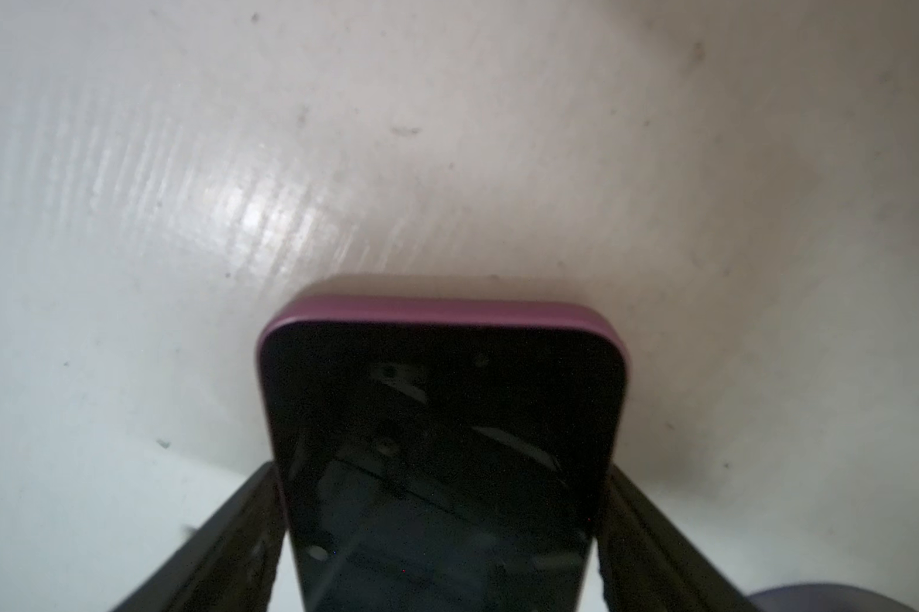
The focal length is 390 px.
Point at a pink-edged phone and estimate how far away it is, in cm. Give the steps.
Position in the image: (442, 411)
Edge pixels: (274, 458), (610, 458)
Apparent size = 610 - 274 = 336 px
Actual size ≈ 6.8 cm
Distance = focal length × actual size / apparent size = 390 × 6.8 / 336 = 7.9 cm
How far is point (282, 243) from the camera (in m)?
0.08
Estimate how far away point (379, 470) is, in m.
0.08
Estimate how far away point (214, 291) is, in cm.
7.9
